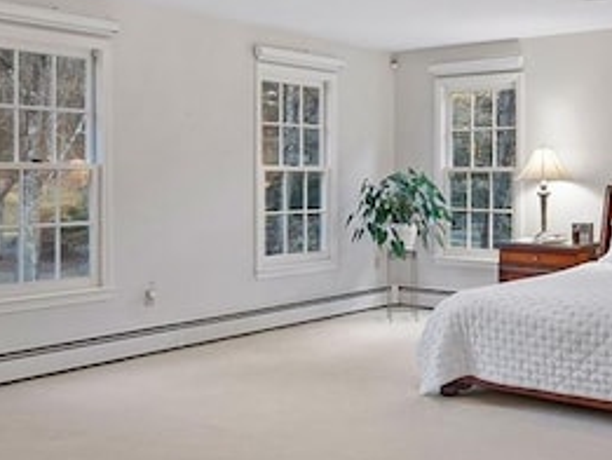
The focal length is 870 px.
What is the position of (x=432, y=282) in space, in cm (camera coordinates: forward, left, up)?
(775, -114, -47)

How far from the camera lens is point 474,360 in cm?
470

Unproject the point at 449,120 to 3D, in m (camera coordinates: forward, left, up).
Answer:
(7.62, -1.27, 0.97)

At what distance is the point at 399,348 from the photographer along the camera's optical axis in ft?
20.0

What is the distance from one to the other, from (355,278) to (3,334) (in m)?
3.15

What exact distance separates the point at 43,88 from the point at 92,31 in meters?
0.46

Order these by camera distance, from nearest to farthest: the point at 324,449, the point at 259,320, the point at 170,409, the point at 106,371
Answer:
the point at 324,449, the point at 170,409, the point at 106,371, the point at 259,320

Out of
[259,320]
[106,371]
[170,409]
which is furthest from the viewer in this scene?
[259,320]

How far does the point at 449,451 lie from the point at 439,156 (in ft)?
13.5

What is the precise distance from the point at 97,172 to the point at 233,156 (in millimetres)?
1117

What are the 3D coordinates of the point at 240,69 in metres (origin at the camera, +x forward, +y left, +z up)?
(6.59, 0.48, 1.20)

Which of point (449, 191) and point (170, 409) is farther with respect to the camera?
point (449, 191)

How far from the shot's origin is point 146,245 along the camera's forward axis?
6.10 meters

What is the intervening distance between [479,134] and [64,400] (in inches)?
160

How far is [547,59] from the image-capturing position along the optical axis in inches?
269

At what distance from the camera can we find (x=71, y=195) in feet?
18.9

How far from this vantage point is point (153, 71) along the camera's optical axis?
6040 millimetres

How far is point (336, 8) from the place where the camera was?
5.90 m

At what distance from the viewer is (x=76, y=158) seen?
575cm

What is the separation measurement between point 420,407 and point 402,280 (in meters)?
3.41

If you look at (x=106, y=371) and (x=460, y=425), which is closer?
(x=460, y=425)

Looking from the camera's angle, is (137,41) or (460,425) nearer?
(460,425)

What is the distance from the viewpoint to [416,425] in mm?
4271
